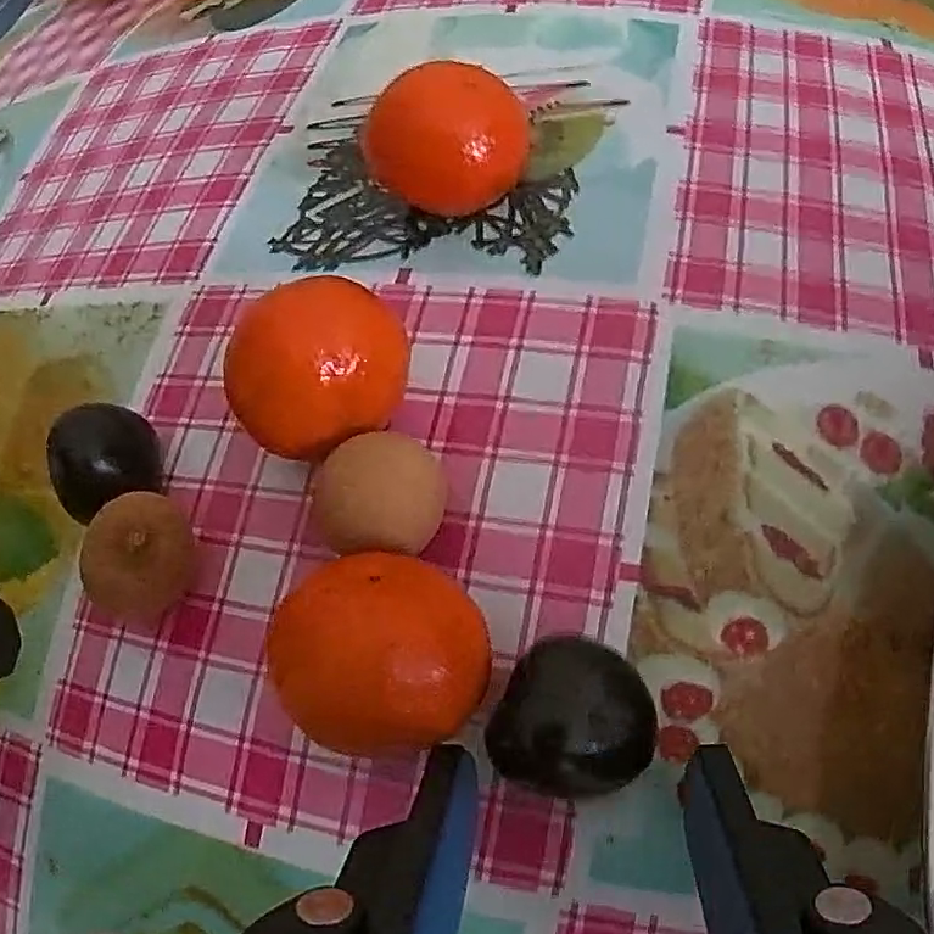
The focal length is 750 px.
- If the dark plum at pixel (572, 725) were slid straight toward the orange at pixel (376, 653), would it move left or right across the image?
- Left
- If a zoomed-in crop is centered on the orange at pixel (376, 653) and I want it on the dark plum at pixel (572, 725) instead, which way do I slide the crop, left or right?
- Right
